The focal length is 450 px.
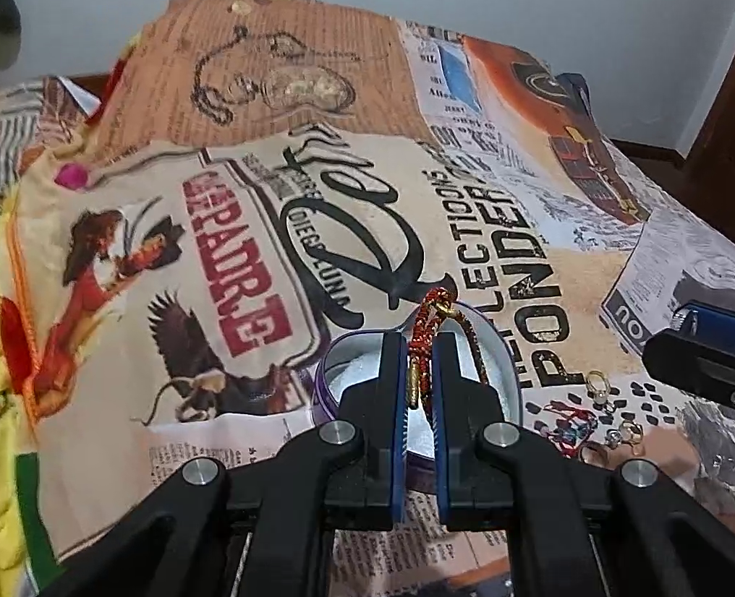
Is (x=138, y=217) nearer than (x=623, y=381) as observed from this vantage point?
No

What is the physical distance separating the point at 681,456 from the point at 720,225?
6.760ft

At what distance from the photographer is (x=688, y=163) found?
1.766 meters

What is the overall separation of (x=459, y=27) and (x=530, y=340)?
4.617 ft

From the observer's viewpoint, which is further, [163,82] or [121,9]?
[121,9]

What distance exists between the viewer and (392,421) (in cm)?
8.9

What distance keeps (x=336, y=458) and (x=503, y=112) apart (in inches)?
25.65

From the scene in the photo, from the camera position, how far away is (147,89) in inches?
17.48

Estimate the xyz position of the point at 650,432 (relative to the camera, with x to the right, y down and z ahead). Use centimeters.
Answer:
(18.1, 9.6, 24.1)

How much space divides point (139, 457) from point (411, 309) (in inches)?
7.31

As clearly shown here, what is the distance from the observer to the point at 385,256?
284 mm

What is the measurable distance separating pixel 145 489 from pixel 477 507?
20.4cm

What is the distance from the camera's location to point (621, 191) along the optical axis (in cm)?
52.4

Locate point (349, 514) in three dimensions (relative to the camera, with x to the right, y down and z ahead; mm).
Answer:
(-4, 39, 73)

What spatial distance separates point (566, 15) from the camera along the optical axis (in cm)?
126.8

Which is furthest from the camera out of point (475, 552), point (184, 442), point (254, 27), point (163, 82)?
point (254, 27)

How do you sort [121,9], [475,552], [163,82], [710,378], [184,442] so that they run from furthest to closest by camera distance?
[121,9] → [163,82] → [184,442] → [475,552] → [710,378]

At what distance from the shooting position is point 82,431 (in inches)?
9.06

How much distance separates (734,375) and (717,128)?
2.263 m

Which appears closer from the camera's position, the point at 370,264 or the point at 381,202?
the point at 370,264

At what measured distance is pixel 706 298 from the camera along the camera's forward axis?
32.6cm

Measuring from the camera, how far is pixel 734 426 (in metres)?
0.238

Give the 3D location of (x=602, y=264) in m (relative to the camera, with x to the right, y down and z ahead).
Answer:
(0.186, -0.023, 0.318)
